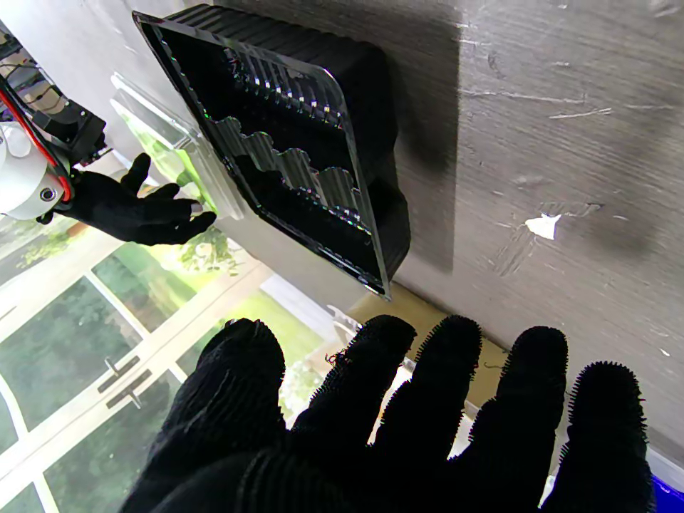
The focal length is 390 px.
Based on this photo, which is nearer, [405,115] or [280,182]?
[405,115]

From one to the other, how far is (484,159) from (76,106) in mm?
377

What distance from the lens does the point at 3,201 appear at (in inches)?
12.57

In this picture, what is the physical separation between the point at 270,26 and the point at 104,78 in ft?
1.37

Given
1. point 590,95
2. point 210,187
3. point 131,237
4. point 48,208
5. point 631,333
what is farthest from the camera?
point 210,187

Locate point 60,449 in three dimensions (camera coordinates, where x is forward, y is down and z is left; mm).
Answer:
(532, 266, 385)

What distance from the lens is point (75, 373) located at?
610 mm

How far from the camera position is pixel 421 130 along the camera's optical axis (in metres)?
0.17

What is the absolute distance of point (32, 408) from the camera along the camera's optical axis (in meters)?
0.59

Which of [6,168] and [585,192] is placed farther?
[6,168]

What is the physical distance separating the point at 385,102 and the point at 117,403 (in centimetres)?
59.2

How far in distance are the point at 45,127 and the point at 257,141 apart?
247mm

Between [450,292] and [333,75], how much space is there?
7.17 inches

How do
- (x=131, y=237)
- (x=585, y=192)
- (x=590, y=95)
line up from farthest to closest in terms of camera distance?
(x=131, y=237)
(x=585, y=192)
(x=590, y=95)

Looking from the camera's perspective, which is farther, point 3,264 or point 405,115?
point 3,264

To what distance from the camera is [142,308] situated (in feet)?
2.19

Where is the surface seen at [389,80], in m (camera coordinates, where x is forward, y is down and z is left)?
(0.161, -0.071, -0.020)

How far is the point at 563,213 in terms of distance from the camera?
0.494ft

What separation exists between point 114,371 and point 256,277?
0.838ft

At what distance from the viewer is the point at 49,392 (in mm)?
598

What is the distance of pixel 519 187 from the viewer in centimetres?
15.7

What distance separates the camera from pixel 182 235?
446mm

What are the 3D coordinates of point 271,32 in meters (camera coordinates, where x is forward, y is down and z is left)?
(0.170, -0.095, 0.030)
